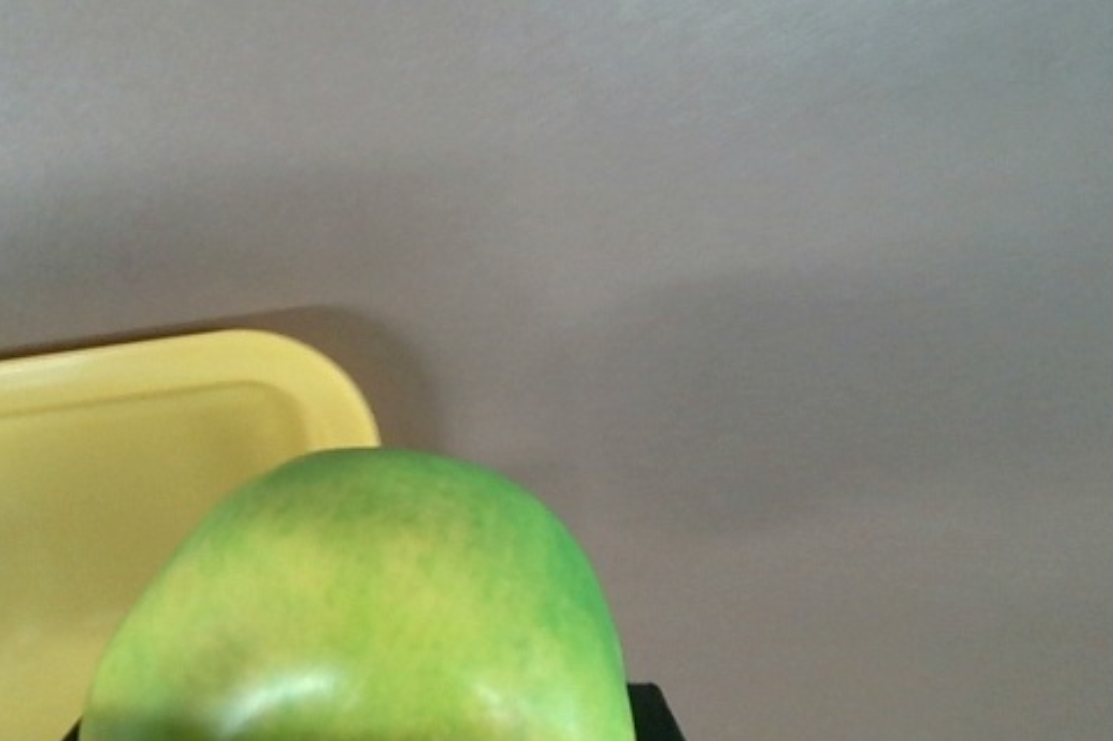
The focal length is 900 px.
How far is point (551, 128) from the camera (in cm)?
25.3
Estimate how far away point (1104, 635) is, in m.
0.301
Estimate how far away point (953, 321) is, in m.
0.269
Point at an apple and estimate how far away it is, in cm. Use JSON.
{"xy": [354, 730], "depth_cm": 10.5}
